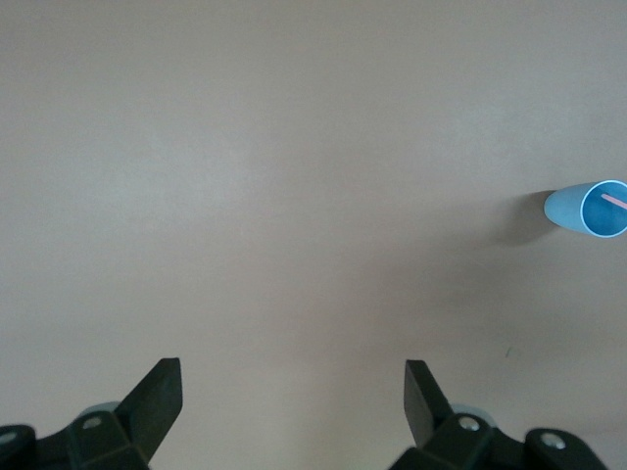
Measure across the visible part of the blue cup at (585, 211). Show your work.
Physical span ~ 7.2 cm
Opposite edges: (585, 183), (585, 233)
Span in the image = 233 - 183 = 50 px
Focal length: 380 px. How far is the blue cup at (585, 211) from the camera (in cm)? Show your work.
Distance = focal length * physical span / span in the image = 380 * 7.2 / 50 = 54.7 cm
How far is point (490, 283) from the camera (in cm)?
62.6
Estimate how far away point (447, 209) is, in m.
0.611
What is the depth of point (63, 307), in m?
0.621
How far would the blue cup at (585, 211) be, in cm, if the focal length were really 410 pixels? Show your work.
Distance = focal length * physical span / span in the image = 410 * 7.2 / 50 = 59.0 cm
